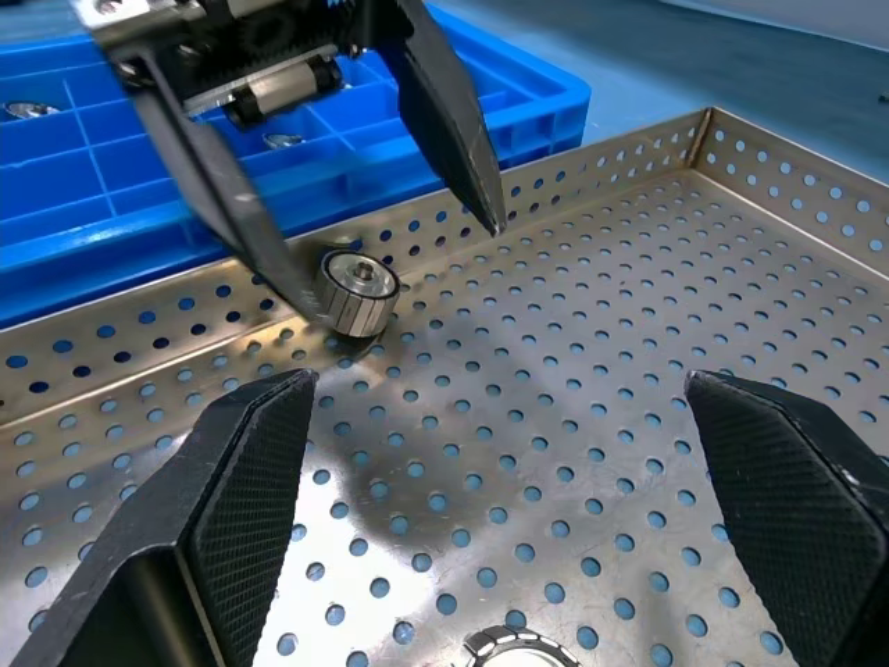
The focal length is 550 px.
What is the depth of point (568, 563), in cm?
17.3
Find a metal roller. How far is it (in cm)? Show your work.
Location: (356, 285)
Edge pixels: (342, 332), (367, 255)
Size in the image = sqrt((367 - 342)^2 + (332 - 255)^2) = 81 px
True size ≈ 3.6 cm
Distance from the camera = focal length * true size / size in the image = 550 * 3.6 / 81 = 24.4 cm
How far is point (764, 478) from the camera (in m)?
0.078
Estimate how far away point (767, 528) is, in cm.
7.6
